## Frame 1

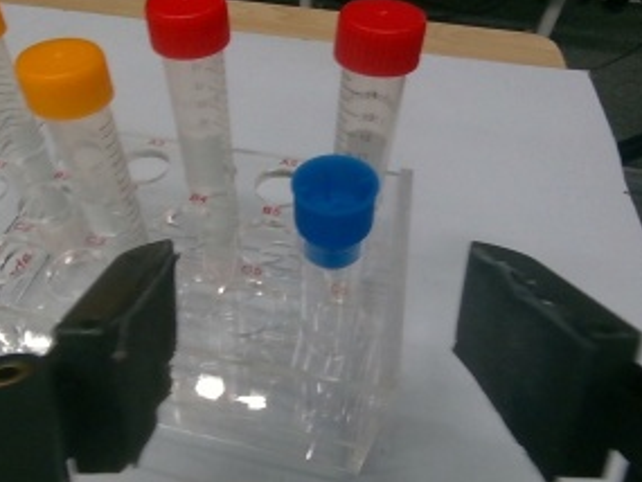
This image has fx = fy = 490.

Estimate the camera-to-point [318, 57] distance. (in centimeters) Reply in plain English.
Estimated at 35.6 cm.
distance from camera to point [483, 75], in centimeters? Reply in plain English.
35.2 cm, roughly.
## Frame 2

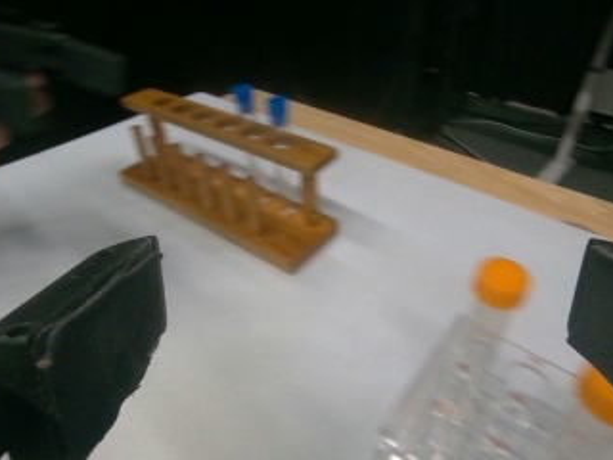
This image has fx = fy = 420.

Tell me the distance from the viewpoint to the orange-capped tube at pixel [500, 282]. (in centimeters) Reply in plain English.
Roughly 16.1 cm.
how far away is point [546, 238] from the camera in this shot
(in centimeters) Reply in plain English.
36.1 cm or so.
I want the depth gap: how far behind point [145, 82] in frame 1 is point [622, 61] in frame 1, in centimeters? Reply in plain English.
Point [622, 61] in frame 1 sits 135.4 cm further back.
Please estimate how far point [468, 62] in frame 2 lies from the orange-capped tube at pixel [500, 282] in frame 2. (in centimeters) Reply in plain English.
The distance is about 201.2 cm.
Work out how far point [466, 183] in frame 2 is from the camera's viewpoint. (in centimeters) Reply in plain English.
Roughly 47.1 cm from the viewpoint.
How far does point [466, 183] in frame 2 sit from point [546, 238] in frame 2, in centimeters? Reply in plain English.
Close to 13.0 cm.
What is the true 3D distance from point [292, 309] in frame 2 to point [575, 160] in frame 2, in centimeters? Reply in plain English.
Around 177.8 cm.
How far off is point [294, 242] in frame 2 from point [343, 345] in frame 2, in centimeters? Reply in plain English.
Somewhere around 10.1 cm.
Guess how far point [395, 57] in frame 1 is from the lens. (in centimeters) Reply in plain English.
It's 11.5 cm away.
